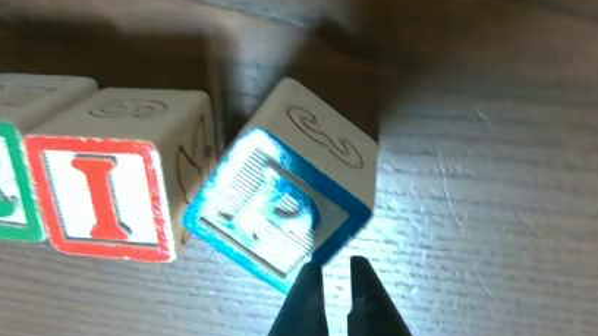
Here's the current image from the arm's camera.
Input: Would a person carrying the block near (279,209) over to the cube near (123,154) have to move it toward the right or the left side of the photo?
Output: left
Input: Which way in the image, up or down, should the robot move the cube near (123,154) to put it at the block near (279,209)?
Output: down
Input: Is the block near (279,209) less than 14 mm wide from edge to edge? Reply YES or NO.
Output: NO
